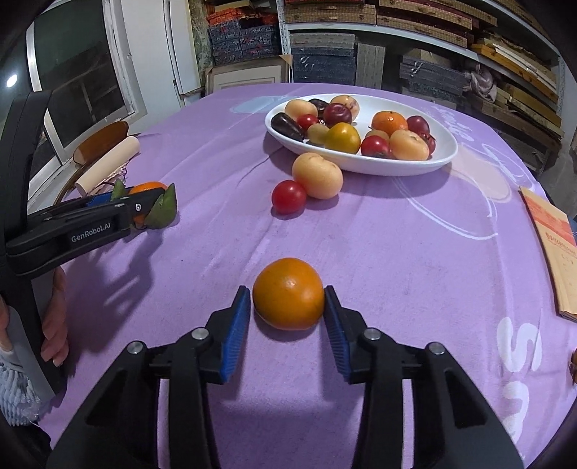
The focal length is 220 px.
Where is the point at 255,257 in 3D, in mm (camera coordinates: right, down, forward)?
(-21, 14, 158)

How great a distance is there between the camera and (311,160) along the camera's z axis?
0.169 m

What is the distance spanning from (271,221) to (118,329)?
0.155 meters

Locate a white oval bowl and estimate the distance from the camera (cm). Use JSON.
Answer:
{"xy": [397, 168], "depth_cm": 17.0}

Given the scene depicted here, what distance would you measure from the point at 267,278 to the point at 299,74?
1462mm

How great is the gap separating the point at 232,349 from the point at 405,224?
0.529ft

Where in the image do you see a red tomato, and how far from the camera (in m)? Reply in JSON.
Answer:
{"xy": [289, 197], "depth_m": 0.171}

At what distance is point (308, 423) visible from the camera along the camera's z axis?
8.5 cm

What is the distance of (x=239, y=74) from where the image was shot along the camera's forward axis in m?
1.146

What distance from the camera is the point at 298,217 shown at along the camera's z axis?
0.596 feet

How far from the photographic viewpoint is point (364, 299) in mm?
130

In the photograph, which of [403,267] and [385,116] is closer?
[403,267]

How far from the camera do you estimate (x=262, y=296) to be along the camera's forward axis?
110 mm

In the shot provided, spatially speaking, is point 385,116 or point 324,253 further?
point 385,116

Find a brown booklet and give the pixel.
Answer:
[552,253]

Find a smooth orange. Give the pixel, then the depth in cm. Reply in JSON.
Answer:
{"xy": [289, 294], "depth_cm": 10.5}

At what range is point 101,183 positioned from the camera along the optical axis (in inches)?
10.47

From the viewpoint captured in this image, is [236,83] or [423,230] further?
[236,83]

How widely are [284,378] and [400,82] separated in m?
1.480

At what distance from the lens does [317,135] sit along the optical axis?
23.0 centimetres

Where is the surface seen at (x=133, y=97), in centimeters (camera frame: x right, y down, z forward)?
(-95.1, -88.1, 94.4)

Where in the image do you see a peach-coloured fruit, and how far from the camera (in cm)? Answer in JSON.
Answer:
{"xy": [317, 175], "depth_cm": 16.7}
